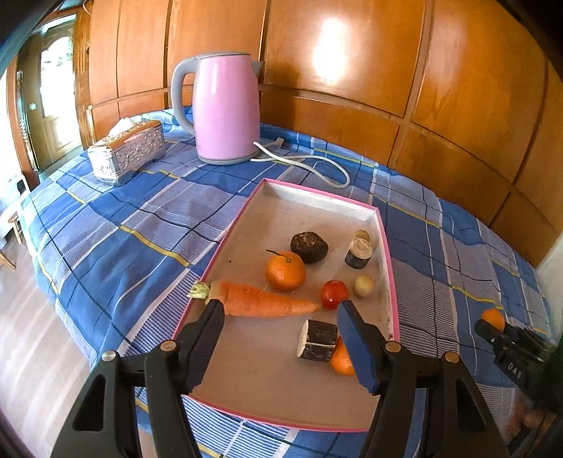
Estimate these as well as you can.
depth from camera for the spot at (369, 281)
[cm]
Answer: 21.8cm
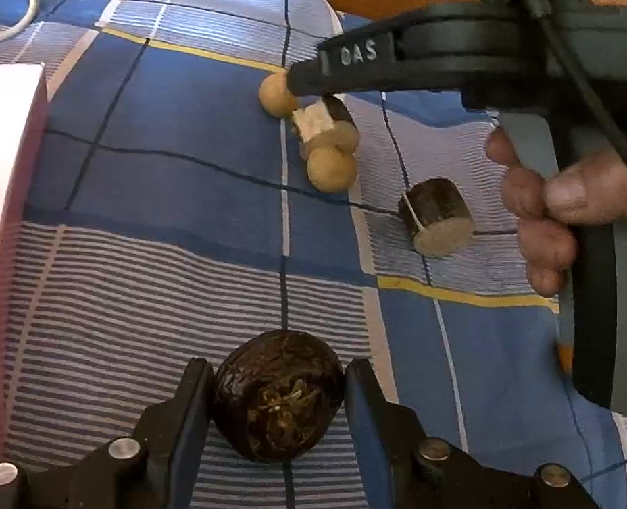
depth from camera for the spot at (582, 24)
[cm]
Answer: 7.5cm
